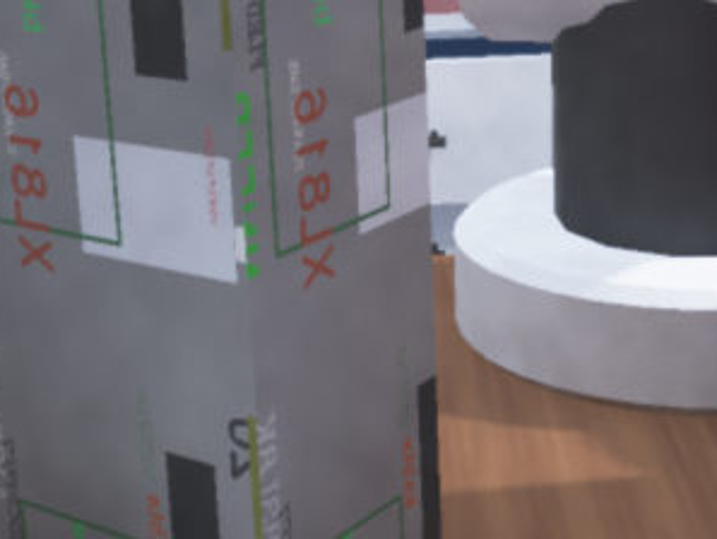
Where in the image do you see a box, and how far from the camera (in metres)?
(174, 227), 0.308 metres

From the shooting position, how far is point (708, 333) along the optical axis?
1.452 feet

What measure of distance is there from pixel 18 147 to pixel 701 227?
8.27 inches

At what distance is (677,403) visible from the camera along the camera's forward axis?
450 millimetres

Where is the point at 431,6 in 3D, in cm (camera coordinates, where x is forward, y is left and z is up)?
(168.6, -7.3, 26.1)

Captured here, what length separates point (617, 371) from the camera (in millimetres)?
454

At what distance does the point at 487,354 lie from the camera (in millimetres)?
488

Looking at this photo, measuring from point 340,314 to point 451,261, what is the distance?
26.1 centimetres

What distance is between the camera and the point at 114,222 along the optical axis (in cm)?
31.7

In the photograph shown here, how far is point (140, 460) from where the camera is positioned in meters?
0.33

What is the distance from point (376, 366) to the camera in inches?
13.34

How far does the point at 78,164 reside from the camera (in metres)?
0.32

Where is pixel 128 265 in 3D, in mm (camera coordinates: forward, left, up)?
(318, 43, 1)
